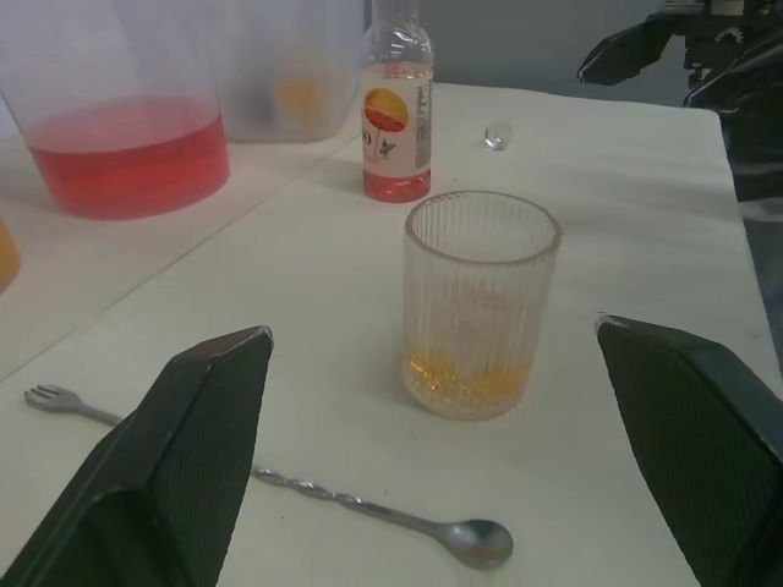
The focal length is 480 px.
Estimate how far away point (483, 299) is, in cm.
20.4
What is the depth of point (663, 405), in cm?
7.7
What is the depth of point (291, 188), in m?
0.47
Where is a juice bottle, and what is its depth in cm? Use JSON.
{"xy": [398, 48], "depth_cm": 36.8}
